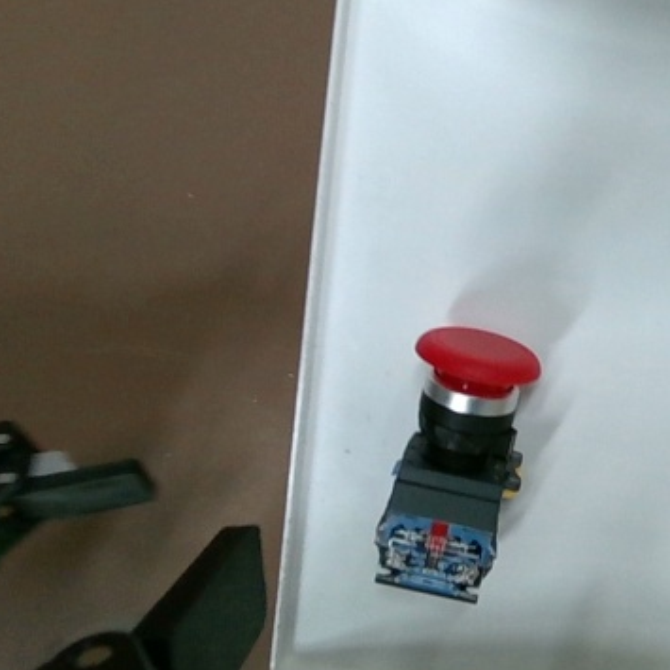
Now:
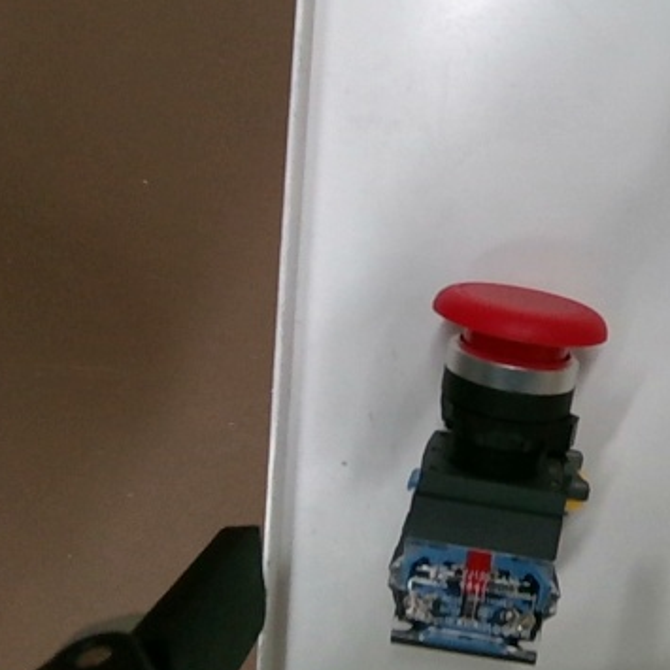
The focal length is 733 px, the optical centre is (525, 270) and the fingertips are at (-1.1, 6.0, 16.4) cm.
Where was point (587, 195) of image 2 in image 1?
[537, 263]
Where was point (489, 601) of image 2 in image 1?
[446, 557]
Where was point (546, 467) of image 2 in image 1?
[492, 465]
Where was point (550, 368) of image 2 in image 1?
[496, 397]
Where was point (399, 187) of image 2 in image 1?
[397, 250]
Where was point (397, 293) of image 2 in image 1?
[392, 328]
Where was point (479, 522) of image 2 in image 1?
[441, 502]
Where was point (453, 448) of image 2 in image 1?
[426, 448]
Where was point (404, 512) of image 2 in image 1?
[389, 491]
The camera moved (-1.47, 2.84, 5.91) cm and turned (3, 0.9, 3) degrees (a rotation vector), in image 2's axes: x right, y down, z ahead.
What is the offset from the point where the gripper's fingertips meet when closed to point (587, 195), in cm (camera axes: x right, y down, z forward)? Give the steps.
Same point in image 1: (537, 263)
Lens distortion: small
With the camera's turn undone = (537, 263) rotated by (-3, -0.9, -3) degrees = (526, 301)
Parallax in y = 301 − 195 = 106 px
Pixels from centre = 301 − 270 = 31 px
Depth = (focal length × move down − pixels from centre × move ahead) / parallax = (733 × 2.84 − 31 × 5.91) / 106 = (2081.72 − 183.21) / 106 = 1898.51 / 106 = 17.9 cm
Right of the camera = (x − centre x) × depth / focal length = (587 − 525) × 17.9 / 733 = 1.5 cm
Down from the camera = (y − centre y) × depth / focal length = (195 − 270) × 17.9 / 733 = -1.8 cm
Offset = (right, down, depth) − fingertips = (1.5, -1.8, 17.9) − (-1.1, 6.0, 16.4) = (2.6, -7.8, 1.5) cm
If I closed now, would that point be between the fingertips? no
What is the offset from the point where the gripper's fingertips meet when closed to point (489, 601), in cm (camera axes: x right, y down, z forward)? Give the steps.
Same point in image 1: (446, 557)
Lens distortion: small
With the camera's turn undone = (446, 557) rotated by (-3, -0.9, -3) degrees = (449, 607)
Parallax in x = 449 − 489 = -40 px
Pixels from centre = 449 − 525 = -76 px
Depth = (focal length × move right − pixels from centre × move ahead) / parallax = (733 × (-1.47) − (-76) × 5.91) / (-40) = (-1077.51 − (-449.16)) / (-40) = -628.35 / (-40) = 15.7 cm
Right of the camera = (x − centre x) × depth / focal length = (489 − 525) × 15.7 / 733 = -0.8 cm
Down from the camera = (y − centre y) × depth / focal length = (601 − 270) × 15.7 / 733 = 7.1 cm
Offset = (right, down, depth) − fingertips = (-0.8, 7.1, 15.7) − (-1.1, 6.0, 16.4) = (0.3, 1.1, -0.7) cm
If I closed now, would that point be between the fingertips? maybe
